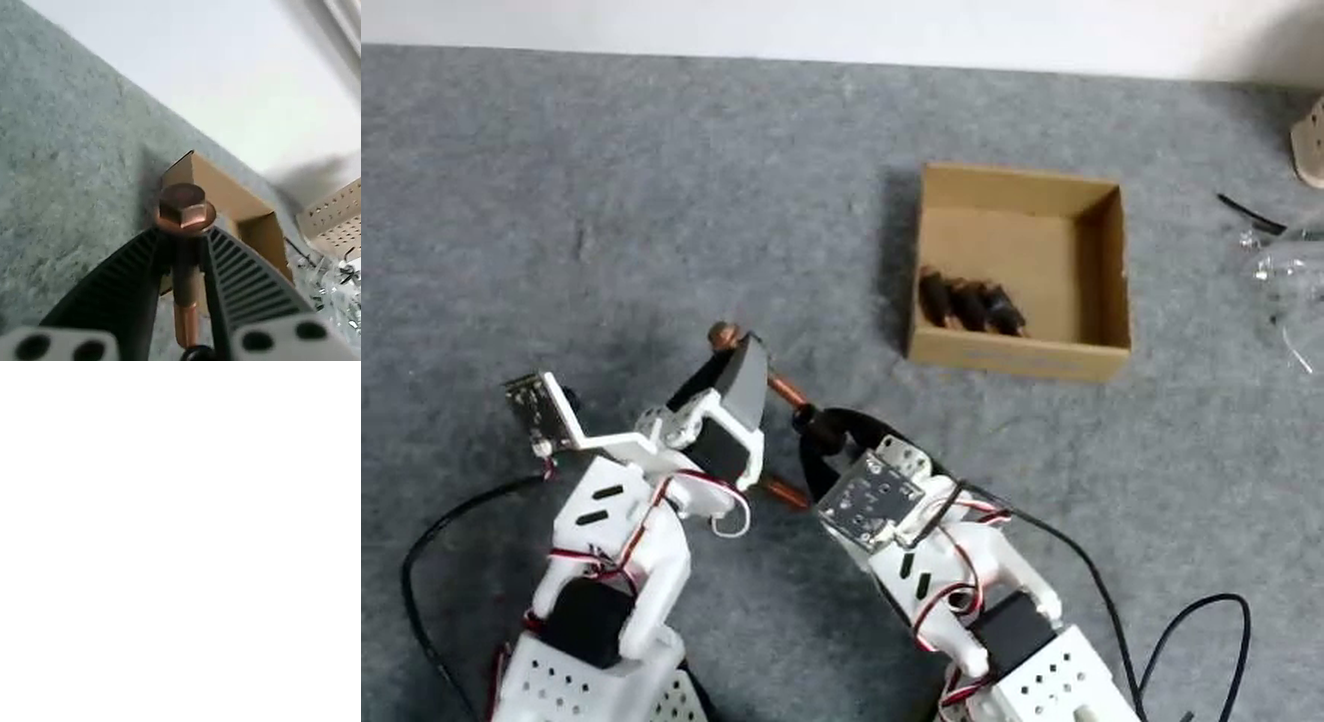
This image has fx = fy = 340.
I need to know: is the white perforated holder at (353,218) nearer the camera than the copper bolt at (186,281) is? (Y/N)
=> N.
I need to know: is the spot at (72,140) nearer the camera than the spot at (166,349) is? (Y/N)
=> N.
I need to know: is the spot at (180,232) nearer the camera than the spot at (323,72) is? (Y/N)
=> Y.
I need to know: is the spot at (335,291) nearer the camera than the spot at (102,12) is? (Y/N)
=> N.
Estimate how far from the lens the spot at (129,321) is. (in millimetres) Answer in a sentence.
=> The camera sees the spot at (129,321) at a depth of 82 millimeters.
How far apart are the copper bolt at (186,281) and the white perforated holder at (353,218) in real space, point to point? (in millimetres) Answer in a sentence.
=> The distance of the copper bolt at (186,281) from the white perforated holder at (353,218) is about 477 millimeters.
